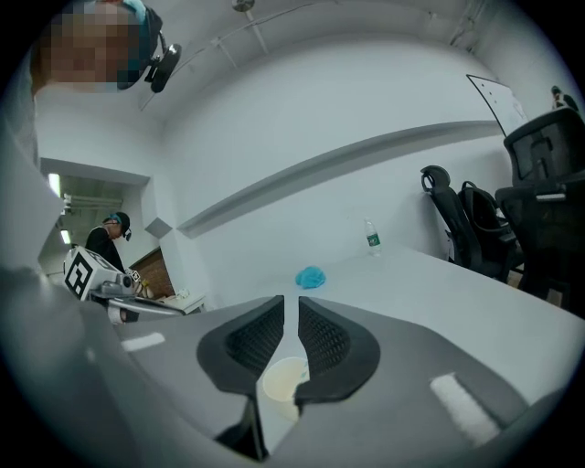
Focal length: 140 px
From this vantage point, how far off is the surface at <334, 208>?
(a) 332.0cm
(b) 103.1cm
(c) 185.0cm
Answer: b
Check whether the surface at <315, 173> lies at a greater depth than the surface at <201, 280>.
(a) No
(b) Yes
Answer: a
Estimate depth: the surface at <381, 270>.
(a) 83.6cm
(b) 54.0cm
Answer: b
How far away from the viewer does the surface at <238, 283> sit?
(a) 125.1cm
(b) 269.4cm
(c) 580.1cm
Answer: a
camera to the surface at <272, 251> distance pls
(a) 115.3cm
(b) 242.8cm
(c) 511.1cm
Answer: a
